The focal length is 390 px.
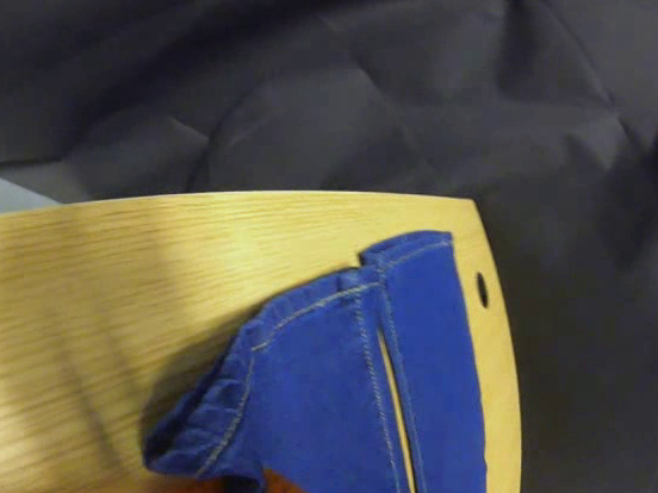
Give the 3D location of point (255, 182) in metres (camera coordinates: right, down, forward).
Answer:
(-0.149, -0.156, 0.789)

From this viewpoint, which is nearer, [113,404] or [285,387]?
[113,404]

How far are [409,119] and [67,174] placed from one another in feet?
2.445

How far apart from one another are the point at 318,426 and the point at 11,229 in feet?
0.571

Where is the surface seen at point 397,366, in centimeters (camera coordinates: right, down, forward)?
(5.1, 9.3, 25.5)

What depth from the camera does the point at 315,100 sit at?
0.672 metres

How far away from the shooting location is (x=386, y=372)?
0.238m

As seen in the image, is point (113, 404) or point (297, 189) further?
point (297, 189)

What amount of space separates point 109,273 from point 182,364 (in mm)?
51

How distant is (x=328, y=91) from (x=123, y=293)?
641mm

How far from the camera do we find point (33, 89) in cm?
42.4

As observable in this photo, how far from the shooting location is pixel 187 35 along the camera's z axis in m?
0.491

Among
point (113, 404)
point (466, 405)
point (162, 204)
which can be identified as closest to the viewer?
point (113, 404)

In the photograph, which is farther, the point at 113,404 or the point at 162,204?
the point at 162,204

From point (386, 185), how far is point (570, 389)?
60.0cm

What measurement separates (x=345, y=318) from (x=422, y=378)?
0.117 metres

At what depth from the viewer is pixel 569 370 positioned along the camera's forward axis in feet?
2.052

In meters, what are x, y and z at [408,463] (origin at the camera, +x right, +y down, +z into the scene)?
(0.068, 0.176, 0.236)

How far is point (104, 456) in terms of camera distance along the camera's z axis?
0.095 metres

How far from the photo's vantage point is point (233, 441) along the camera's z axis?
0.420 ft

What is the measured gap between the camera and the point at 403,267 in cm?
30.6

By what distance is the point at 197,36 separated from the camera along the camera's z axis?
1.657ft

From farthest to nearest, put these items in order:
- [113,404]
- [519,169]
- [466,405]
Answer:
[519,169] > [466,405] > [113,404]
